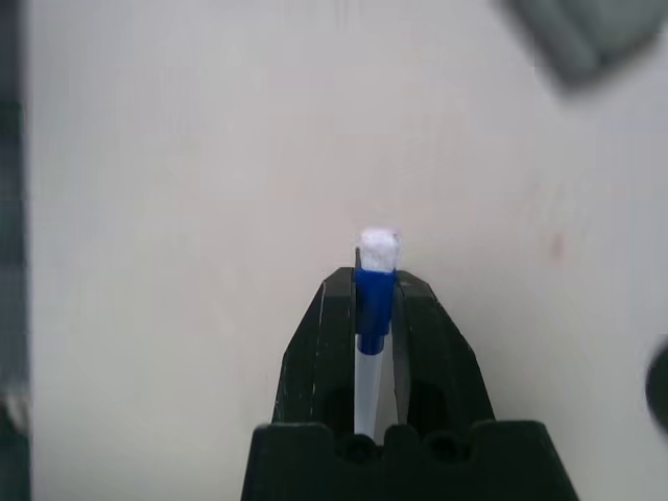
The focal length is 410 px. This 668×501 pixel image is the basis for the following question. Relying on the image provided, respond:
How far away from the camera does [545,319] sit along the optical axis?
0.186 metres

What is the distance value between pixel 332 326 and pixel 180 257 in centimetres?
10.9

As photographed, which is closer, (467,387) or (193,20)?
(467,387)

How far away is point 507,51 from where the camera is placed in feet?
0.637

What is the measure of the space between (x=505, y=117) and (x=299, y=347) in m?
0.157

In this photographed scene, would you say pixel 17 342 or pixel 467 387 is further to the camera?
pixel 17 342

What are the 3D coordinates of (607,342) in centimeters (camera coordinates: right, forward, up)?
(12.9, 18.6, -4.4)

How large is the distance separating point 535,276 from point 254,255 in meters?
0.129

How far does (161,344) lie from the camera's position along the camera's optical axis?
18.0 cm

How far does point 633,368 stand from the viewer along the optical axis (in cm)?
18.6

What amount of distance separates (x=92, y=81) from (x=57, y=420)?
0.152 m

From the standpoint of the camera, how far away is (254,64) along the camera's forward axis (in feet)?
0.624

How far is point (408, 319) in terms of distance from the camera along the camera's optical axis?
101 mm

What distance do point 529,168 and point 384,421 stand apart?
0.132m

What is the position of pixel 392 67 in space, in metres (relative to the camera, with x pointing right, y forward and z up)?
(0.030, 0.192, 0.085)

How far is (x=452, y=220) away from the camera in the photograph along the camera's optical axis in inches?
7.41

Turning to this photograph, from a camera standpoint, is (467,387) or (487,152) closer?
(467,387)

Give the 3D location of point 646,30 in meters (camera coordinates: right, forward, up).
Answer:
(0.129, 0.165, 0.088)

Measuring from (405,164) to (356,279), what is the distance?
0.284ft

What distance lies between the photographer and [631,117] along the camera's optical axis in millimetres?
193

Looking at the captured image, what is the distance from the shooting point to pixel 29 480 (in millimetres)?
173
